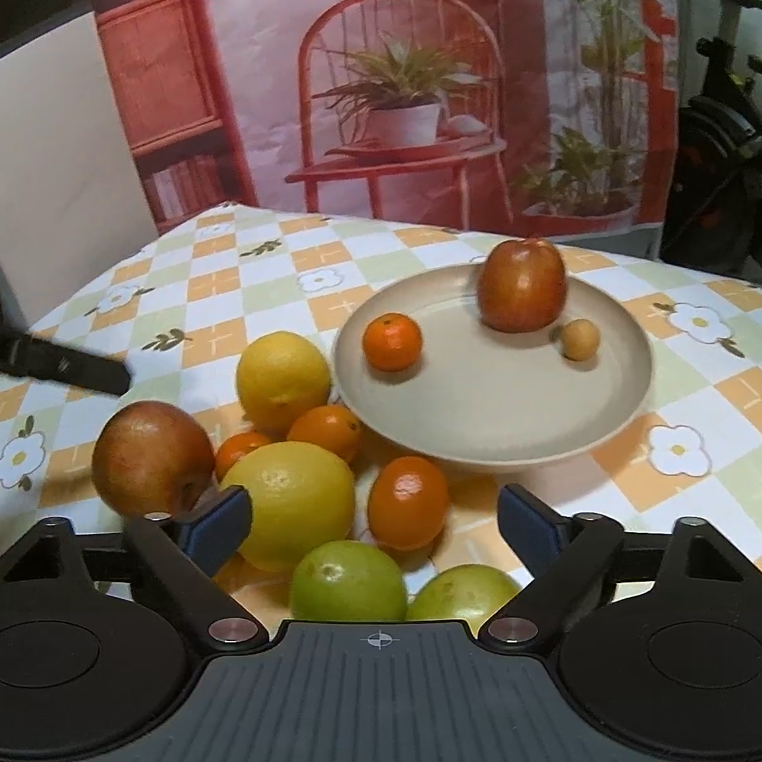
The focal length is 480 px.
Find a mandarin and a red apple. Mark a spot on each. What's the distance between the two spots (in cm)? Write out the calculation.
Mandarin: at (392, 342), depth ≈ 28.6 cm
Red apple: at (519, 293), depth ≈ 28.6 cm
Gap across the image ≈ 8.6 cm
Depth gap = 28.6 − 28.6 = 0.0 cm
Straight-line distance = √(gap across the image² + depth gap²) = √(8.6² + 0.0²) = 8.6 cm
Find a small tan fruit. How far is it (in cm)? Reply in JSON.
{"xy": [580, 338], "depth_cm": 27.4}
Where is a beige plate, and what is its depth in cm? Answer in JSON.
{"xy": [492, 417], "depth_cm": 26.2}
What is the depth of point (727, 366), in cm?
26.5
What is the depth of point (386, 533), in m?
0.195
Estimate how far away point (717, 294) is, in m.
0.335
